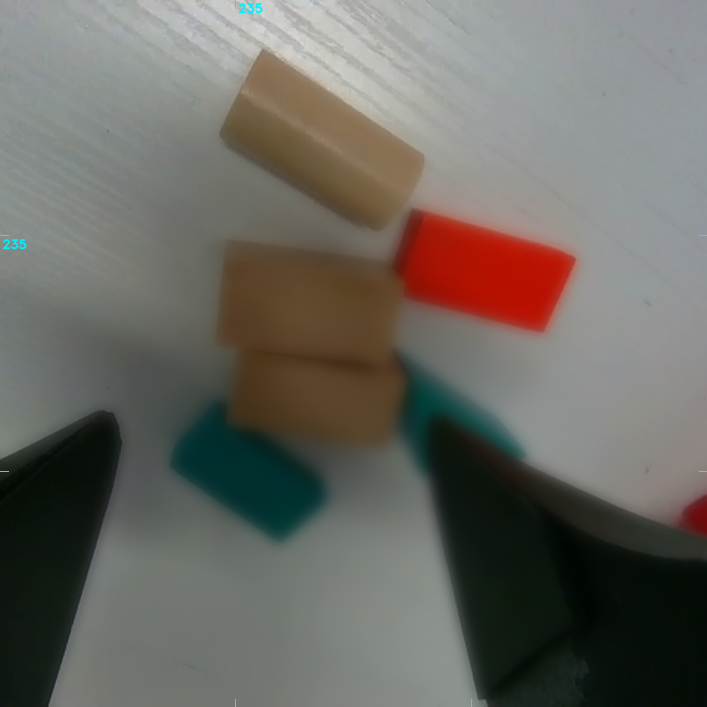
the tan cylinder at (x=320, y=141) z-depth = 143 millimeters.
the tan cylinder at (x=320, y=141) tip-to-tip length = 50 millimeters.
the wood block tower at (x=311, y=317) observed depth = 159 millimeters.
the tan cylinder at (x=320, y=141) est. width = 24 millimeters.
